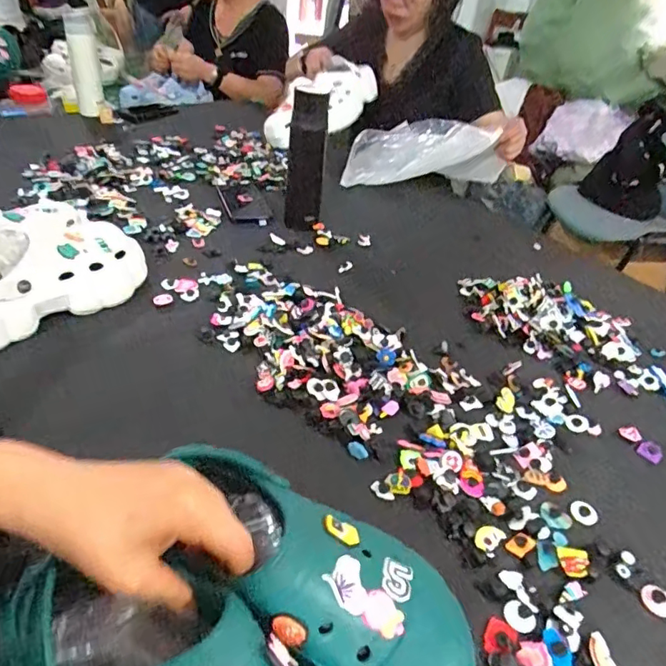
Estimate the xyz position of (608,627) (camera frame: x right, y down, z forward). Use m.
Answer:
(0.223, 0.238, 0.426)

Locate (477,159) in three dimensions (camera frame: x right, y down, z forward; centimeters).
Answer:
(29.3, -35.1, 106.7)

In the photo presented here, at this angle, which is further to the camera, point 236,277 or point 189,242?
point 189,242

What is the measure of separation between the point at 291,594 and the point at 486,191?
2636 mm

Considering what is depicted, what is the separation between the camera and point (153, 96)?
5.569 ft

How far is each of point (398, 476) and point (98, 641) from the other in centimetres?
30.2

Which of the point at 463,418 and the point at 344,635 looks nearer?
the point at 344,635

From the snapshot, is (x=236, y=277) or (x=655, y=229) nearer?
(x=236, y=277)

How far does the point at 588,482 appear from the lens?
549 mm

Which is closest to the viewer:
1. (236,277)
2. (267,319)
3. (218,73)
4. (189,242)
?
(267,319)

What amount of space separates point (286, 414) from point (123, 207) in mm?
592

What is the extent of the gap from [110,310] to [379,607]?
538mm

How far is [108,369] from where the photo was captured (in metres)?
0.637

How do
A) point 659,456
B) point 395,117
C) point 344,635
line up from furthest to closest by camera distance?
point 395,117
point 659,456
point 344,635

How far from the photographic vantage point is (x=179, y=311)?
2.364ft

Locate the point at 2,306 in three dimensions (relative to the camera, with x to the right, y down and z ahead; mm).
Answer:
(-374, -30, 595)

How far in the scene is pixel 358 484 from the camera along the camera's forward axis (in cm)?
52.0

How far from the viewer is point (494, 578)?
1.485 ft

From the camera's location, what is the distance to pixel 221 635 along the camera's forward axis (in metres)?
0.272

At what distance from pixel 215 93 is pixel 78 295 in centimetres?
131.9

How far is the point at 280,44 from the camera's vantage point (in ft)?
6.589

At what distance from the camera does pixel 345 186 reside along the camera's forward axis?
1.167m

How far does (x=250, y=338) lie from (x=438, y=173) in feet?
2.058
